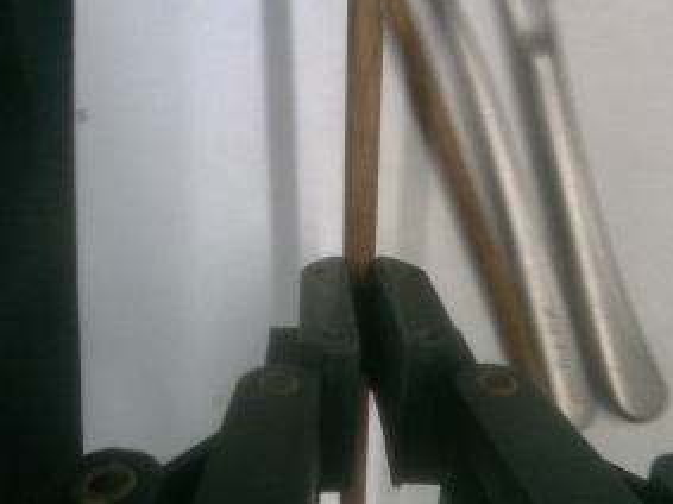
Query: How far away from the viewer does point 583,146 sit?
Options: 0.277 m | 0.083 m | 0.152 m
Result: 0.152 m
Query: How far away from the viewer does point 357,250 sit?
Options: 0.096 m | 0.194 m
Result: 0.096 m
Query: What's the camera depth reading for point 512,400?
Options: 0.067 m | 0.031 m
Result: 0.067 m
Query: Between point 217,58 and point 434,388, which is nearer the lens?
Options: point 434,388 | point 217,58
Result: point 434,388
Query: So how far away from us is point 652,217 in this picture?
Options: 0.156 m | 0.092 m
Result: 0.156 m
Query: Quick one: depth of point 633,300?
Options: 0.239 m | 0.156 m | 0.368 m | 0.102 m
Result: 0.156 m
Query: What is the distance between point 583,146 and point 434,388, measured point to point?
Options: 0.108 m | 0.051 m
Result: 0.108 m
